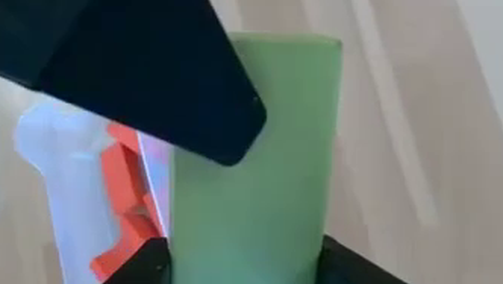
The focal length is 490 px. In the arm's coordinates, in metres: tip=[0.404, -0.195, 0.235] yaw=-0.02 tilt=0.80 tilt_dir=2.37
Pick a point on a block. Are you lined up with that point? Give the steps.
Block: pixel (259, 183)
Where the gripper would land if it went straight down: (244, 265)
Error right in the picture ≈ 0.013 m
Error up in the picture ≈ 0.015 m
Picture right, in the arm's axes = (cos(yaw), sin(yaw)) = (cos(-0.02), sin(-0.02)) = (1.000, -0.020)
Picture up, in the arm's axes = (-sin(yaw), cos(yaw)) = (0.020, 1.000)
Move = error right * picture right + error up * picture up = 0.013 * (1.000, -0.020) + 0.015 * (0.020, 1.000) = (0.013, 0.015) m
New position = tip + move = (0.404, -0.195) + (0.013, 0.015) = (0.417, -0.180) m
Distance to move = sqrt(0.013^2 + 0.015^2) = 0.01985 m
Lined up (within 0.02 m)? 0.01985 < 0.02, so yes
